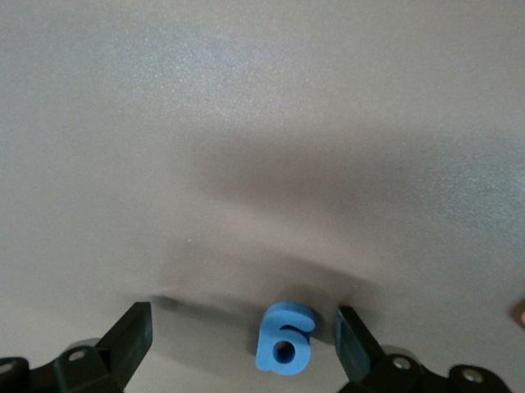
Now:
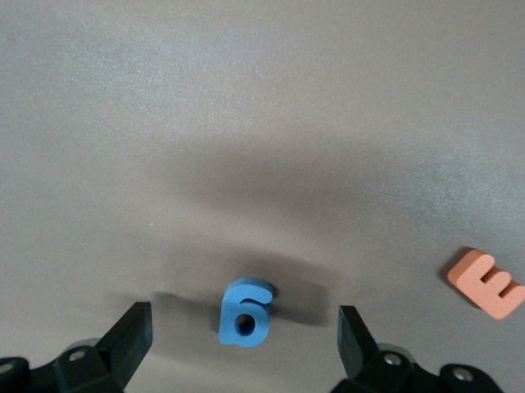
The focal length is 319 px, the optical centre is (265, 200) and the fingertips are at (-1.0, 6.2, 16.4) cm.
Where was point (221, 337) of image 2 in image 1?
[257, 362]
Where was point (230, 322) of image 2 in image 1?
[269, 347]
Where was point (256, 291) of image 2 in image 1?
[297, 318]
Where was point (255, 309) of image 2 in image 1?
[296, 336]
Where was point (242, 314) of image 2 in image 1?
[281, 341]
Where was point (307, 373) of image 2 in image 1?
out of view
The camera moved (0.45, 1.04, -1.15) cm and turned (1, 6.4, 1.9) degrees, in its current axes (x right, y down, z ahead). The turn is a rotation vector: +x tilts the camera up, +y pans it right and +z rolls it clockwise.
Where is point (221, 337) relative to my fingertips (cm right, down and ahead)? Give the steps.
Match in image 1: (257, 362)
Lens distortion: small
Corrected for the turn = (257, 362) rotated by (-1, -6.4, -1.9) degrees = (226, 371)
Parallax in y = 371 - 337 = 34 px
Pixels from centre = 371 - 200 = 171 px
Depth = (focal length · move down - pixels from centre · move ahead) / parallax = (319 · 1.04 - 171 · (-1.15)) / 34 = (331.76 - (-196.65)) / 34 = 528.41 / 34 = 15.5 cm
Right of the camera = (x - centre x) · depth / focal length = (221 - 265) · 15.5 / 319 = -2.1 cm
Down from the camera = (y - centre y) · depth / focal length = (337 - 200) · 15.5 / 319 = 6.7 cm
Offset = (right, down, depth) - fingertips = (-2.1, 6.7, 15.5) - (-1.0, 6.2, 16.4) = (-1.1, 0.5, -0.9) cm
Between the fingers? yes
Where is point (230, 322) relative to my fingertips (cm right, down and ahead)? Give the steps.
Match in image 1: (269, 347)
Lens distortion: small
Corrected for the turn = (269, 347) rotated by (-1, -6.4, -1.9) degrees = (238, 355)
Parallax in y = 355 - 322 = 33 px
Pixels from centre = 355 - 200 = 155 px
Depth = (focal length · move down - pixels from centre · move ahead) / parallax = (319 · 1.04 - 155 · (-1.15)) / 33 = (331.76 - (-178.25)) / 33 = 510.01 / 33 = 15.5 cm
Right of the camera = (x - centre x) · depth / focal length = (230 - 265) · 15.5 / 319 = -1.7 cm
Down from the camera = (y - centre y) · depth / focal length = (322 - 200) · 15.5 / 319 = 5.9 cm
Offset = (right, down, depth) - fingertips = (-1.7, 5.9, 15.5) - (-1.0, 6.2, 16.4) = (-0.7, -0.3, -0.9) cm
Between the fingers? yes
